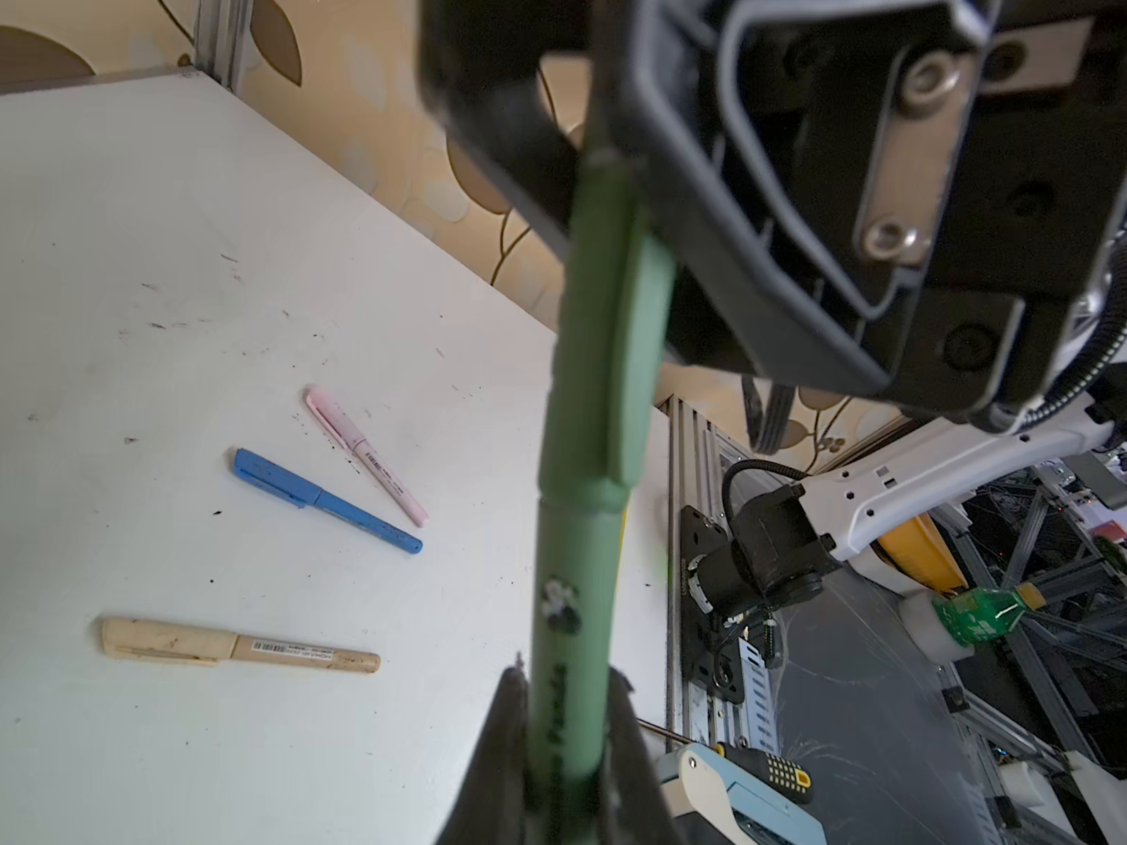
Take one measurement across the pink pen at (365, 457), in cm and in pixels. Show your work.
Physical size: about 13.8 cm
Edge pixels: (307, 388), (421, 525)
Apparent size = sqrt((421 - 307)^2 + (525 - 388)^2) = 178 px
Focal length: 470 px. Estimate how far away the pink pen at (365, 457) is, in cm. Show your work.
Distance from the camera = focal length * physical size / apparent size = 470 * 13.8 / 178 = 36.4 cm
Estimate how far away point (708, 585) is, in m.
0.479
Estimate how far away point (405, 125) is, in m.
0.603
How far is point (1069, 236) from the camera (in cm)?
7.4
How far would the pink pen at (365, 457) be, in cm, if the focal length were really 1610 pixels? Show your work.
Distance from the camera = focal length * physical size / apparent size = 1610 * 13.8 / 178 = 124.8 cm
